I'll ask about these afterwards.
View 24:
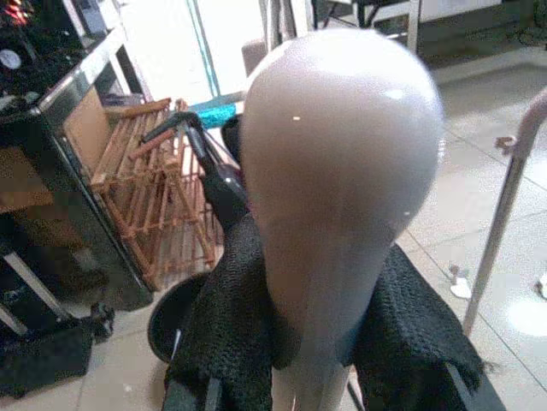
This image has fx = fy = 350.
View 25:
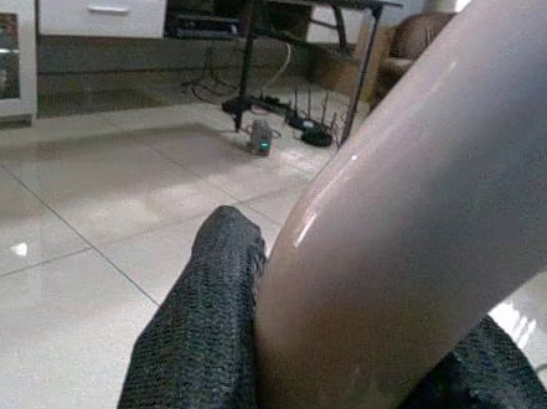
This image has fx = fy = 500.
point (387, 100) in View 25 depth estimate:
6 centimetres.
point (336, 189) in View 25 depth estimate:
6 centimetres.
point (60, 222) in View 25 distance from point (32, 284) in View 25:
25 centimetres.
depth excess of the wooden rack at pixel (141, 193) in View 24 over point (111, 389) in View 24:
26 centimetres.
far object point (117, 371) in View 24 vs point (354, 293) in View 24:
Point (117, 371) in View 24.
